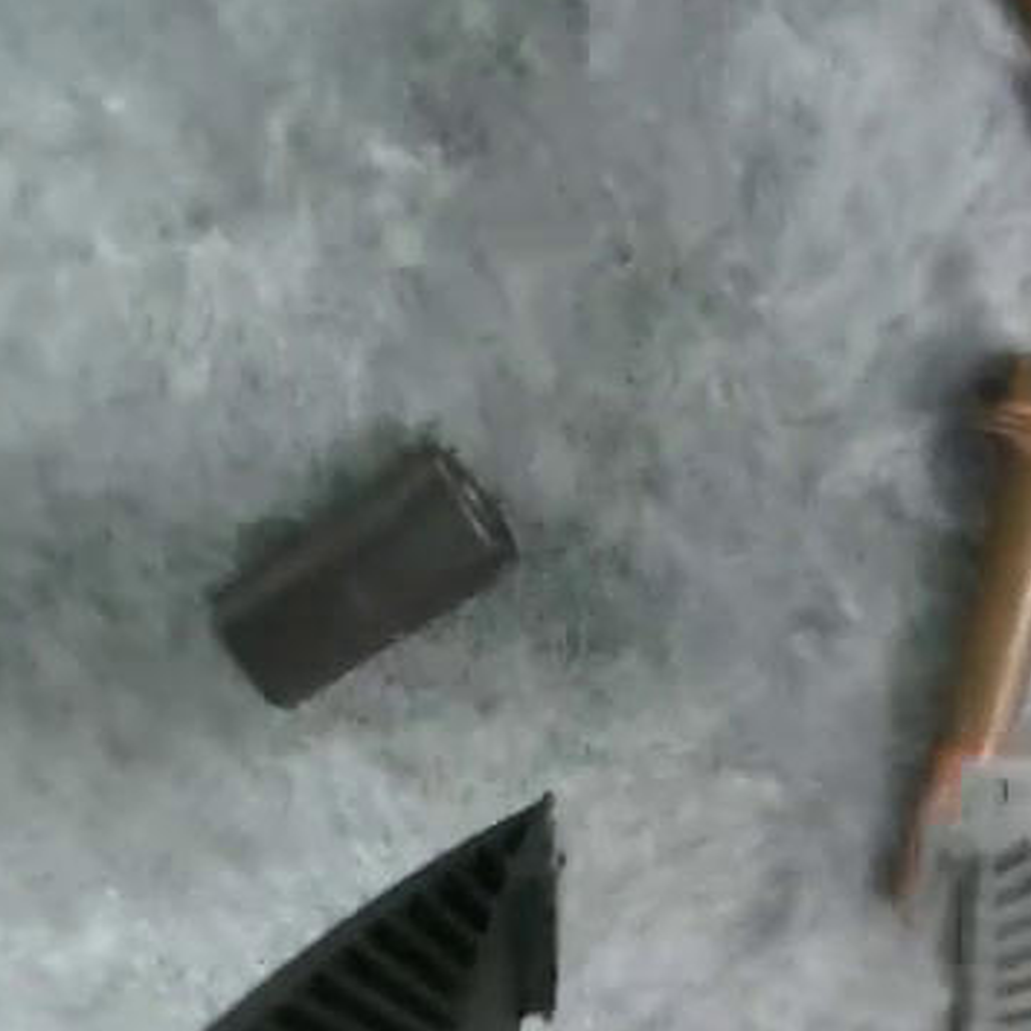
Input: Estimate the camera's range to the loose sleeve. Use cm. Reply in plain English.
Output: Depth: 15.6 centimeters.
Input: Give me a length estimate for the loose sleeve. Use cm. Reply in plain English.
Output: It's about 3.6 centimeters long.
